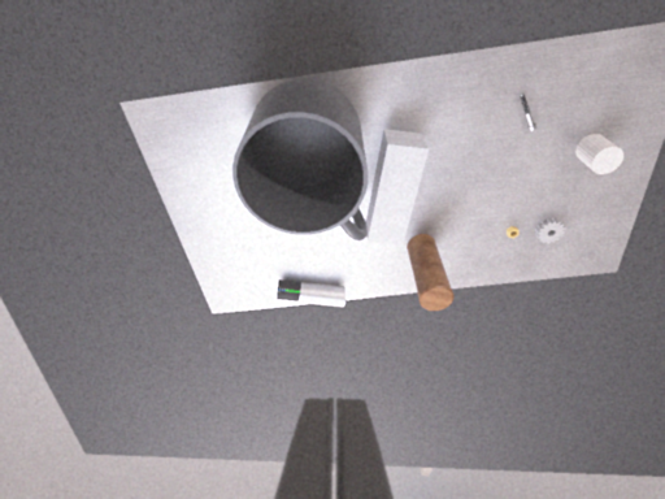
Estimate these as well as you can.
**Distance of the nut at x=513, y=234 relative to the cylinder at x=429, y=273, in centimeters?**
10.6 centimetres

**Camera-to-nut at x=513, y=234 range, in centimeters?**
39.1 centimetres

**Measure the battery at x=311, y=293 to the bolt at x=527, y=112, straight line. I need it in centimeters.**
24.7 centimetres

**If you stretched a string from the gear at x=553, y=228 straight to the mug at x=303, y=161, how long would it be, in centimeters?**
23.7 centimetres

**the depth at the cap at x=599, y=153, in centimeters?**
31.7 centimetres

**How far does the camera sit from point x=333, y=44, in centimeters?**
29.6 centimetres

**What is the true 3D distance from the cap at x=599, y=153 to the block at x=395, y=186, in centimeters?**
15.7 centimetres

